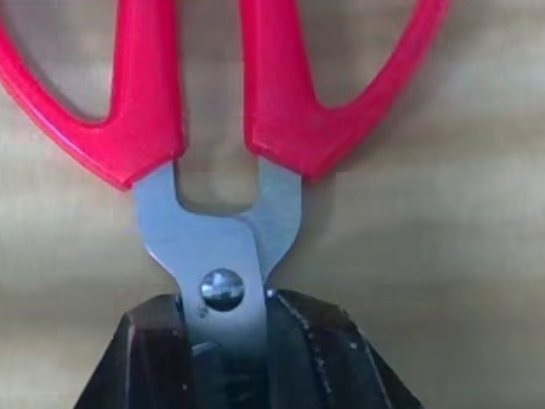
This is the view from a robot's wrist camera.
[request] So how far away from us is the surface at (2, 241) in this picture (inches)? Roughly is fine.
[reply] 4
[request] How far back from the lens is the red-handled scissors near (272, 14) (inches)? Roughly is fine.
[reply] 5
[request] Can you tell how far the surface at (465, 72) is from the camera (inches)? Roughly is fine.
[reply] 5
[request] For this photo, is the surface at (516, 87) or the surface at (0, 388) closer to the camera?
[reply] surface at (0, 388)
